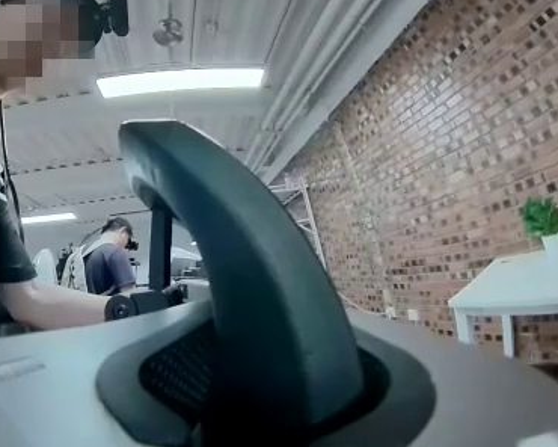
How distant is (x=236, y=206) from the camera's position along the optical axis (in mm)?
62

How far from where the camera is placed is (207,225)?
0.214 feet

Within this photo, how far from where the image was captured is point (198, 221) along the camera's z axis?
66 millimetres

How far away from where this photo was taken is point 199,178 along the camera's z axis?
0.207 feet

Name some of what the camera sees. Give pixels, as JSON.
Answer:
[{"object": "backrest", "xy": [245, 290]}]

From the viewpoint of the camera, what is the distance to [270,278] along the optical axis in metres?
0.060

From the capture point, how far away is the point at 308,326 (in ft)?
0.197

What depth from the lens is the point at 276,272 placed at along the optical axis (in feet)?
0.197
